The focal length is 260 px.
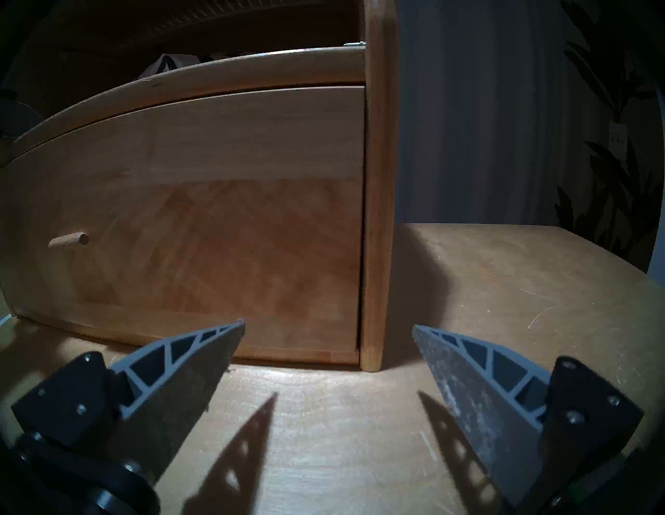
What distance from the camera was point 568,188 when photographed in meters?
0.882

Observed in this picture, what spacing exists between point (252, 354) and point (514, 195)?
1.118m

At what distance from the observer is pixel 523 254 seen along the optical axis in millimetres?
326

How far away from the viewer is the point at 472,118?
2.709 feet

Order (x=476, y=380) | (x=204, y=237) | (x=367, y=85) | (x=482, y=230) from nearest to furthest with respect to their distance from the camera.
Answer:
(x=476, y=380) < (x=367, y=85) < (x=204, y=237) < (x=482, y=230)

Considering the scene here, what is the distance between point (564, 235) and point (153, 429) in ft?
1.970

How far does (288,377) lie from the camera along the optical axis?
0.150 meters

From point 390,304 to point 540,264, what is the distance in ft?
0.769

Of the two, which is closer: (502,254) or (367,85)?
(367,85)

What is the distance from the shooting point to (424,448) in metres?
0.107

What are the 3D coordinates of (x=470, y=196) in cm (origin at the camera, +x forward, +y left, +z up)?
(91.6, -53.7, 22.5)

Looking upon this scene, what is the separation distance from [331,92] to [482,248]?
336mm

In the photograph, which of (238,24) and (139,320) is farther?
(238,24)

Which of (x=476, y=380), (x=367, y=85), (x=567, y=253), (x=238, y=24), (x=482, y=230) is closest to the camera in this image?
(x=476, y=380)

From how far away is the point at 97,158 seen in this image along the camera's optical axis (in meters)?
0.114

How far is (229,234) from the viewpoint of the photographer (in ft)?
0.411

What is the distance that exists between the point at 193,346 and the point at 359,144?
0.325ft

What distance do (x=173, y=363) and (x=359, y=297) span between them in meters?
0.092

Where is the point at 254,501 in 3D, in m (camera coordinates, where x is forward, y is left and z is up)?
(0.086, 0.031, -0.102)

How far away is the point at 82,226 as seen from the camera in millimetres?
131

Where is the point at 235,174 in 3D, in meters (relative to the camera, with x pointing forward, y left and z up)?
(0.113, 0.043, 0.037)

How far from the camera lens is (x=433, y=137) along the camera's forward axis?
853 mm

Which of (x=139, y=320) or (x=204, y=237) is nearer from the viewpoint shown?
(x=204, y=237)
